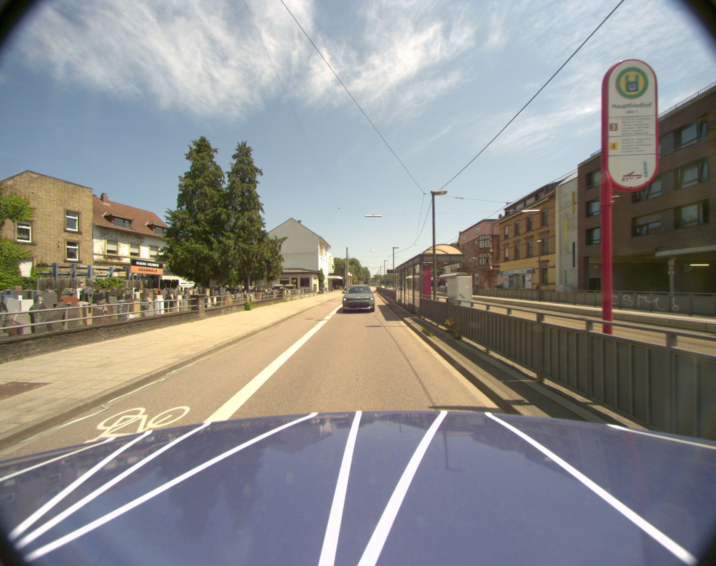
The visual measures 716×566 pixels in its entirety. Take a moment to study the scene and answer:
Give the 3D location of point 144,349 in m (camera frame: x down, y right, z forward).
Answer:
(1.60, -5.42, 6.33)

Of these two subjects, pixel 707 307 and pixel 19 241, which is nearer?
pixel 707 307

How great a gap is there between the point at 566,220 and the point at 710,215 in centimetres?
1318

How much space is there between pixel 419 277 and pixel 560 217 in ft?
100

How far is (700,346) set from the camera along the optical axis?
22.8 feet

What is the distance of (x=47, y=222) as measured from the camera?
949 inches

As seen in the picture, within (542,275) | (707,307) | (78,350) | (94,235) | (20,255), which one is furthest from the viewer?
(542,275)

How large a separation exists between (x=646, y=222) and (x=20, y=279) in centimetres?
5391

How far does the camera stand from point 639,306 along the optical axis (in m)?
12.2

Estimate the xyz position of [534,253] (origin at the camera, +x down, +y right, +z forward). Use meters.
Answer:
(-4.44, 24.40, 34.99)

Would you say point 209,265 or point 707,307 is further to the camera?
point 209,265

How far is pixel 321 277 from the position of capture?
45.0m

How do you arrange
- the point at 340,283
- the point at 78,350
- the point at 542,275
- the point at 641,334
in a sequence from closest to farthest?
1. the point at 78,350
2. the point at 641,334
3. the point at 542,275
4. the point at 340,283

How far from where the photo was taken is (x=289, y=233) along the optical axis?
4701cm

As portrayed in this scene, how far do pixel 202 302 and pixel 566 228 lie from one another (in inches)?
1455

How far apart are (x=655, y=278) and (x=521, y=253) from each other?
46.0ft

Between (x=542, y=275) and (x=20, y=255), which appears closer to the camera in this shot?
(x=20, y=255)

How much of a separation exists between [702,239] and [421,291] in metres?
22.3

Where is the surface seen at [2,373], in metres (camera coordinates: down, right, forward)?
(1.60, -6.53, 4.60)

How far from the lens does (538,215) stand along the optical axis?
3411 cm

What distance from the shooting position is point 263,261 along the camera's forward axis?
86.2ft

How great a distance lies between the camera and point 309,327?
408 inches

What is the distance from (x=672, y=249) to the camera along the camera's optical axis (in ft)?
62.3
